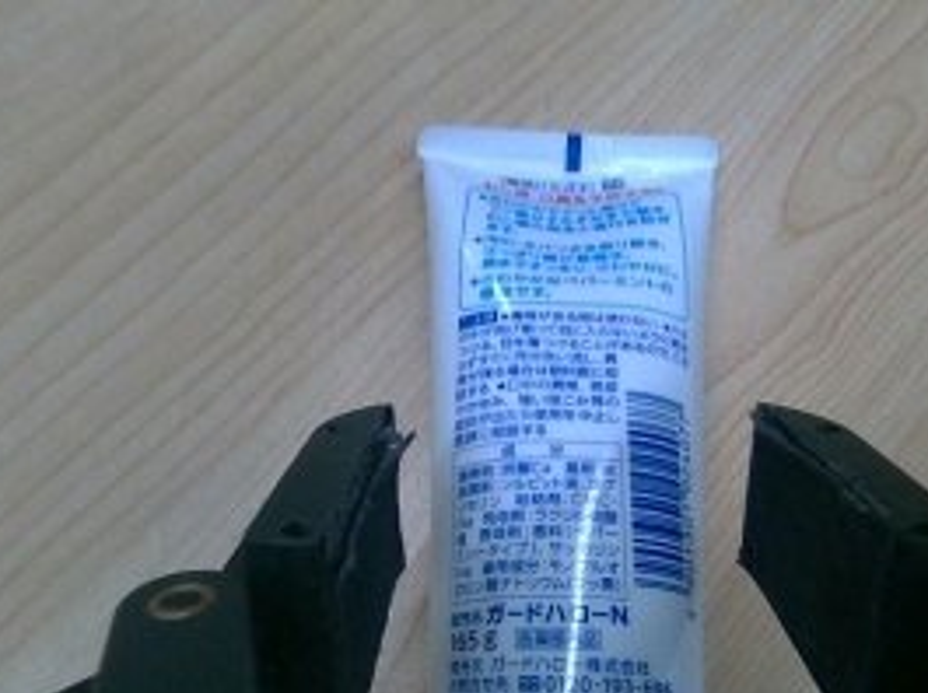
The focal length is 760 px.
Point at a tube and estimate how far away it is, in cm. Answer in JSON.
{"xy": [565, 509], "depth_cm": 11.2}
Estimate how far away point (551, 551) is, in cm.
10.9
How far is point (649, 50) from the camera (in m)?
0.17
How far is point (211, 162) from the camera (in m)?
0.17
